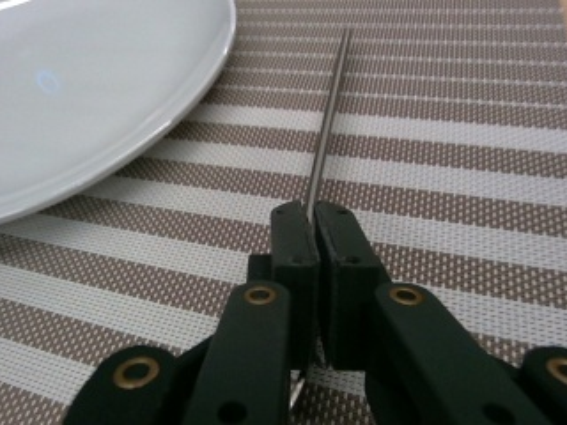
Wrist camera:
Operator: How much more distant than the striped placemat at [466, 177] is point [169, 45]?
Robot: By about 2.4 inches.
Operator: which one is more distant the thin metal utensil at [330, 121] or the white plate at [34, 98]
Robot: My answer is the white plate.
Operator: Please compute the straight-line distance between the striped placemat at [466, 177] and the thin metal utensil at [330, 121].
Robot: Around 2.1 inches.
Operator: Based on this photo, what's the distance between the white plate at [34, 98] and point [358, 119]?
Robot: It comes to 6.2 inches.
